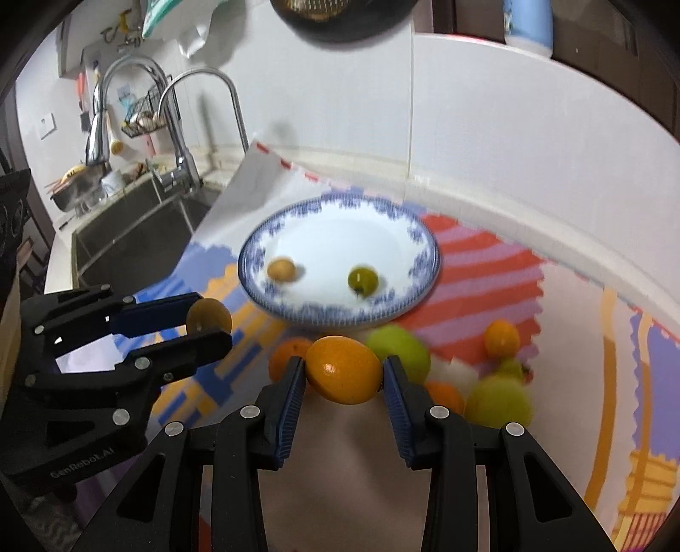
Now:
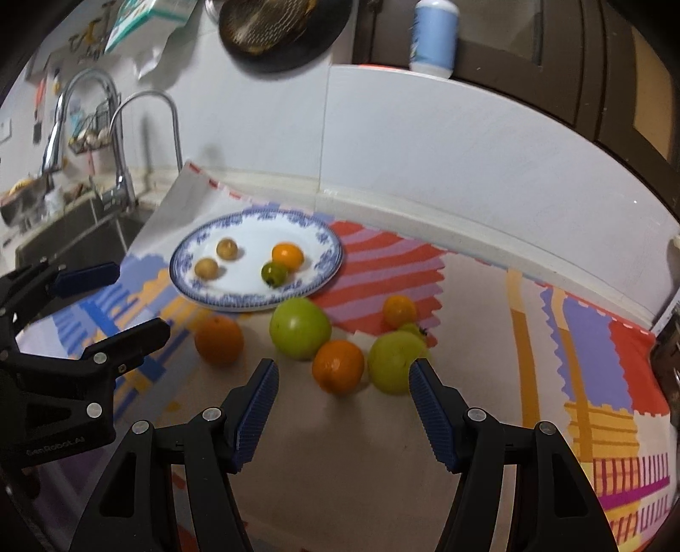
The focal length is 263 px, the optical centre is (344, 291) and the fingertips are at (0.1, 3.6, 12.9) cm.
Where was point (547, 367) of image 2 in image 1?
[625, 408]
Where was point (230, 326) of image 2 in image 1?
[312, 352]
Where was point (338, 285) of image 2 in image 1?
[435, 297]
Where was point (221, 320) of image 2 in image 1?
[300, 345]
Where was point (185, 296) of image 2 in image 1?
[256, 304]
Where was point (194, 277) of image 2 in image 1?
[267, 279]
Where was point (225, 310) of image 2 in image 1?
[305, 327]
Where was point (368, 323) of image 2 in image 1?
[466, 349]
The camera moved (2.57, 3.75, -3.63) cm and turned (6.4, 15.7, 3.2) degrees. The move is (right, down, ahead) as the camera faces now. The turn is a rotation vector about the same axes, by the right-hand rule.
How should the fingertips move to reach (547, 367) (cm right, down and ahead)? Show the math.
In image 1: (625, 408)
Lens distortion: too large to triangulate
Depth by eye ≈ 22.0 cm
Right of the camera ≈ 22.8 cm
Down from the camera ≈ 8.4 cm
Offset = (right, down, depth) - fingertips = (22.8, 8.4, 22.0) - (0.1, 3.6, 12.9) = (22.7, 4.8, 9.1) cm
Between the fingers? no
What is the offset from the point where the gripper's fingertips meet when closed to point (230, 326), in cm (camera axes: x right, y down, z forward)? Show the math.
In image 1: (312, 352)
Lens distortion: small
Without the rotation = (312, 352) rotated by (-6.4, -15.7, -3.2) degrees = (237, 394)
Parallax in y = 394 - 326 = 68 px
Pixels from centre = 394 - 291 = 103 px
Depth = (focal length * move down - pixels from centre * move ahead) / parallax = (263 * 3.75 - 103 * (-3.63)) / 68 = (986.25 - (-373.89)) / 68 = 1360.14 / 68 = 20.0 cm
Right of the camera ≈ -9.3 cm
Down from the camera ≈ 2.8 cm
Offset = (right, down, depth) - fingertips = (-9.3, 2.8, 20.0) - (0.1, 3.6, 12.9) = (-9.4, -0.8, 7.1) cm
Between the fingers? no
